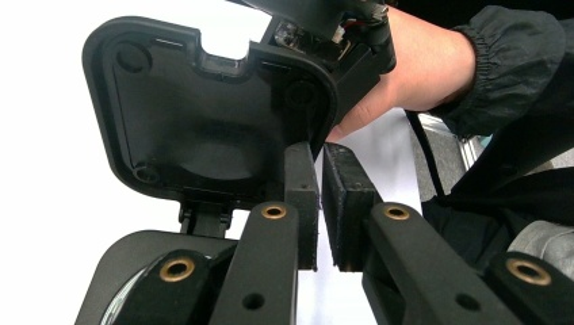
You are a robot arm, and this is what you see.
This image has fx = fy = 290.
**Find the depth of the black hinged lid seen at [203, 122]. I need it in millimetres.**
~98 millimetres

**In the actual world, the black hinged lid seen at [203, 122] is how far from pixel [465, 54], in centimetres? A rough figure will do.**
~18 centimetres

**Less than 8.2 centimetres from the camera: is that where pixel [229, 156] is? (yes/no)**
no

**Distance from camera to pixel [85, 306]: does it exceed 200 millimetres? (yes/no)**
no

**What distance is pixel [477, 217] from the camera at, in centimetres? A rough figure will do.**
~35 centimetres

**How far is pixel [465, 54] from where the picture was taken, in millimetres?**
~187 millimetres

